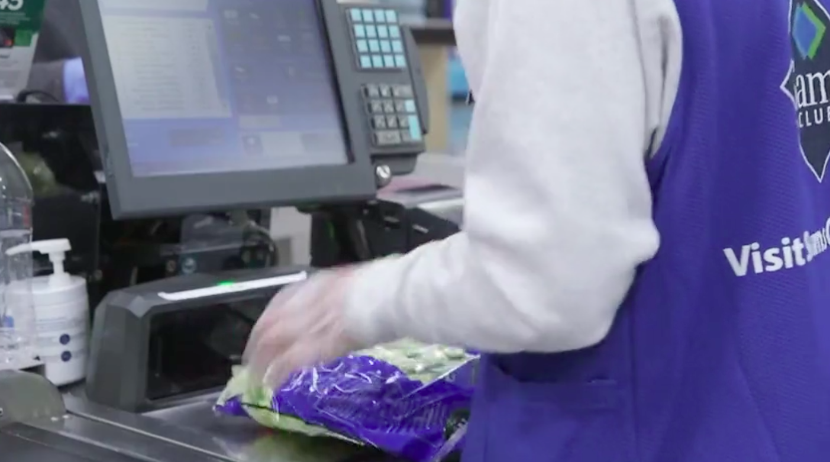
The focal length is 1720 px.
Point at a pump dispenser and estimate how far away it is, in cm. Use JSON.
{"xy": [59, 313], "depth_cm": 198.3}
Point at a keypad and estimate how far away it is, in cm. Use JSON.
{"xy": [378, 39], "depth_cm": 228.9}
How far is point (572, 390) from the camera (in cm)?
152.9
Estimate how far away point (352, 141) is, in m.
2.17
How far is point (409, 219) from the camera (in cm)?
224.5
